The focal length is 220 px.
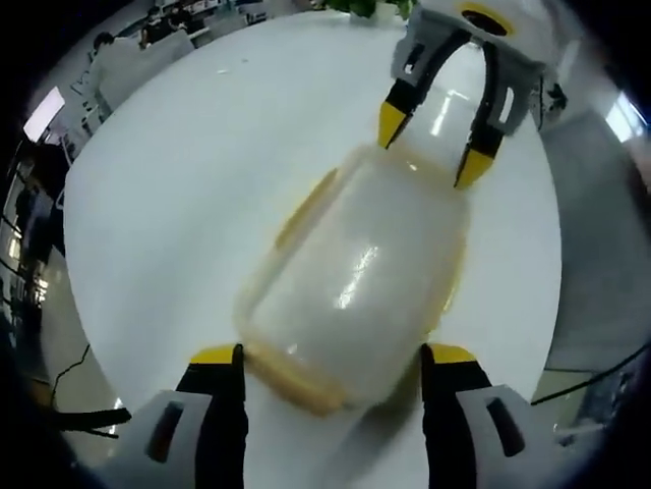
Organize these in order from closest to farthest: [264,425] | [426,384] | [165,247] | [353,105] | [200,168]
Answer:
[426,384], [264,425], [165,247], [200,168], [353,105]

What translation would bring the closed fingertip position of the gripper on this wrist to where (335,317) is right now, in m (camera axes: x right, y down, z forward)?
(0.004, -0.007, 0.000)

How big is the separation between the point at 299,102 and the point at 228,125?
0.290 ft

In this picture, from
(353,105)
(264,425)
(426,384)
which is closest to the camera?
(426,384)

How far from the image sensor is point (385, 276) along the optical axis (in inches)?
5.32

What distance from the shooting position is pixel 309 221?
15.3cm

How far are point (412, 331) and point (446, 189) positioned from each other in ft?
0.394

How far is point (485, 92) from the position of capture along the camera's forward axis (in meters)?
0.087

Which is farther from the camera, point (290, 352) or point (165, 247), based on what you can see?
point (165, 247)

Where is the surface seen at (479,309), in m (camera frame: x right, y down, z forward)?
(0.109, 0.047, 0.128)

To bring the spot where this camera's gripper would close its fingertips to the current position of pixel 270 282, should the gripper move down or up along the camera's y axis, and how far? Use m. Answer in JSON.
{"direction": "up", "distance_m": 0.026}

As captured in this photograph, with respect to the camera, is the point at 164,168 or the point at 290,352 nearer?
the point at 290,352

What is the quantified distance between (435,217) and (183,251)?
205mm

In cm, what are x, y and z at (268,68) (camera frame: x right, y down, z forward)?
(-11.2, -30.5, 26.9)

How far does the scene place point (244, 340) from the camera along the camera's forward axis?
122 mm

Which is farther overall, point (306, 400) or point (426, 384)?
point (306, 400)

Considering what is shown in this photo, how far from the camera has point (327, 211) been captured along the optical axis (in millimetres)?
156

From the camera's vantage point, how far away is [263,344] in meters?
0.119

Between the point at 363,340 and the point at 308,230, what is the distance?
0.270 feet

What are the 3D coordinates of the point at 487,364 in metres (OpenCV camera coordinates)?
(0.117, 0.089, 0.112)

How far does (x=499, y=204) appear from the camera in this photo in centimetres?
16.1

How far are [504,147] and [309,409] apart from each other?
0.346m

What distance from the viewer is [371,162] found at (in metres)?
0.174

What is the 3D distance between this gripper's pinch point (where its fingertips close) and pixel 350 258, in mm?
47

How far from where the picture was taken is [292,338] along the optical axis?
0.397 feet

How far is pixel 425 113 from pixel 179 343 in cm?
33.8

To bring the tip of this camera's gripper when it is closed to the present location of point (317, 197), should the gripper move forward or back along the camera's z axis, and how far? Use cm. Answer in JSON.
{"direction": "forward", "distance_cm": 3.7}
